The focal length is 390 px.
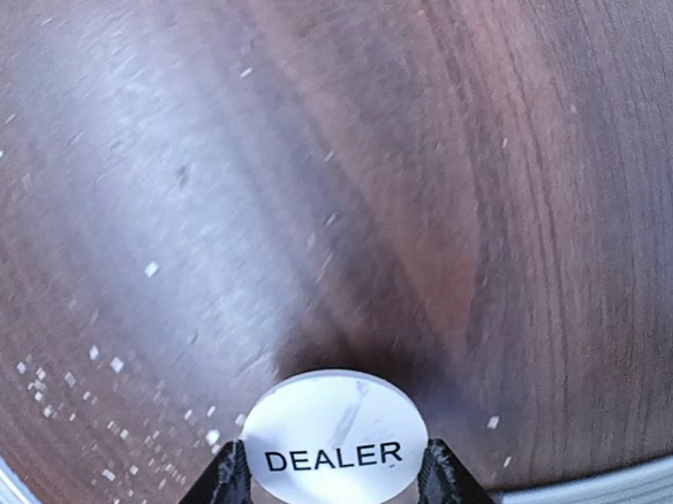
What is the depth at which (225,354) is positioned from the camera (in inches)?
4.16

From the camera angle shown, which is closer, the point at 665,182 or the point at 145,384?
the point at 665,182

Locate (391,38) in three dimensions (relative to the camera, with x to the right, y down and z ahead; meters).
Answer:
(0.012, -0.046, 0.075)

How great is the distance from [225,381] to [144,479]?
80 millimetres

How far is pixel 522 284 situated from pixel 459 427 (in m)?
0.049

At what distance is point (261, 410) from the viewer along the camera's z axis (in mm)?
90

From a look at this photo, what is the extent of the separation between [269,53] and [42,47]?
0.239 feet

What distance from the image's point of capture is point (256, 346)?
10.3 cm

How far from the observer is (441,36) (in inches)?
2.92

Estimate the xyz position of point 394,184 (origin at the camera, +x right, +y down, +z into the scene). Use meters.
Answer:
(0.013, -0.015, 0.086)

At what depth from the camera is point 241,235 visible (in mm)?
93

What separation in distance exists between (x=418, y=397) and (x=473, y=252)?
0.146 feet

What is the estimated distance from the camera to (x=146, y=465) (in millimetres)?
130

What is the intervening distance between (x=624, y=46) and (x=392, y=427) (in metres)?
0.111

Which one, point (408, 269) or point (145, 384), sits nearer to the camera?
point (408, 269)

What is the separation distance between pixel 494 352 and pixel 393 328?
1.15 inches

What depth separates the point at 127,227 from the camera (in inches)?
3.77

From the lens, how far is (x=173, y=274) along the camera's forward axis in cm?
9.9

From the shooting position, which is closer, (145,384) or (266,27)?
(266,27)

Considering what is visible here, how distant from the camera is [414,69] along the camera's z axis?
77 millimetres

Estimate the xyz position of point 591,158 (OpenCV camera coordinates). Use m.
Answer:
(0.061, -0.022, 0.078)
